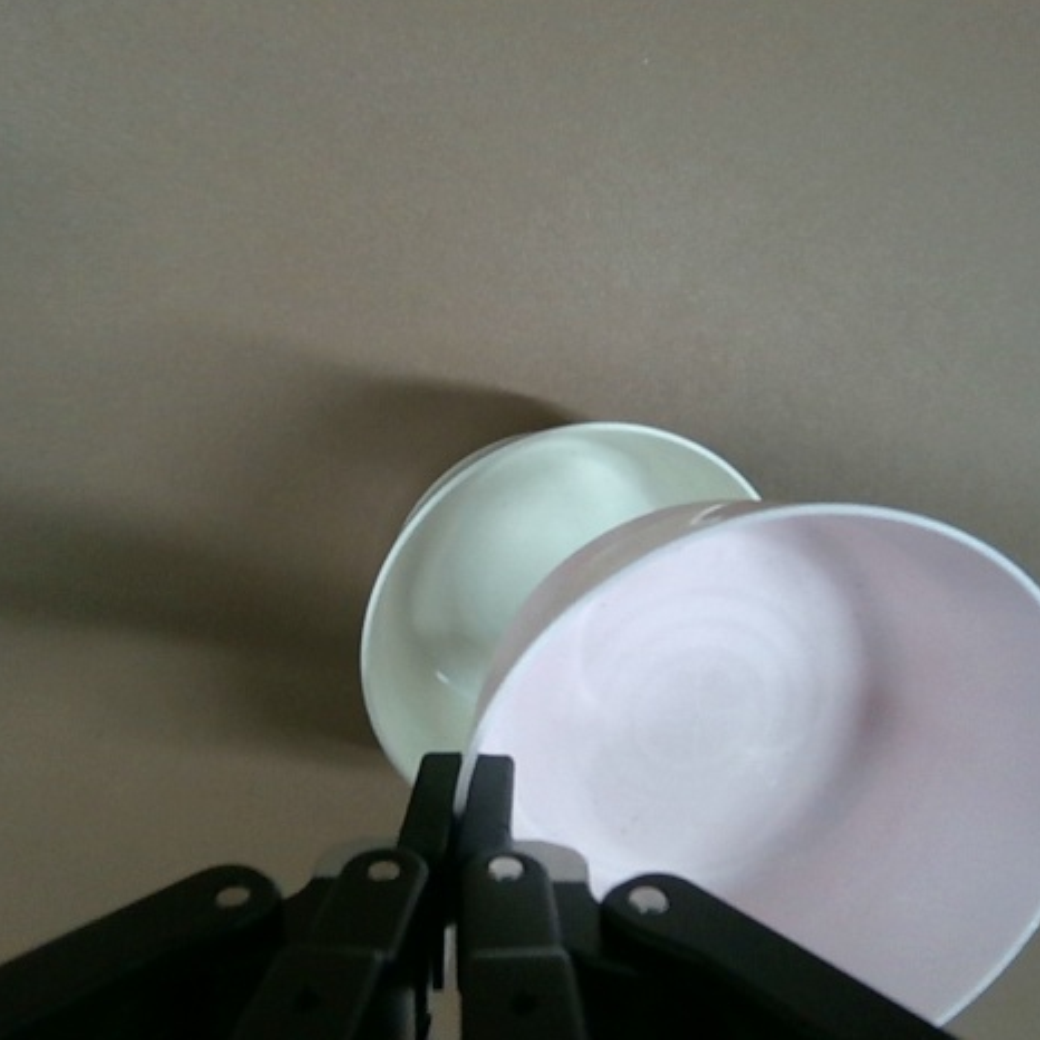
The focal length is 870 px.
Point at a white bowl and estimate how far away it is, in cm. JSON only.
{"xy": [494, 554], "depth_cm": 24.5}
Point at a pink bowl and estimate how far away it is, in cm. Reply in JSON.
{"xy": [804, 750], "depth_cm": 18.9}
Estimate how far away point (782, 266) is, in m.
0.25
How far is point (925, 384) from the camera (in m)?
0.28
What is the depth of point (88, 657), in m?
0.24
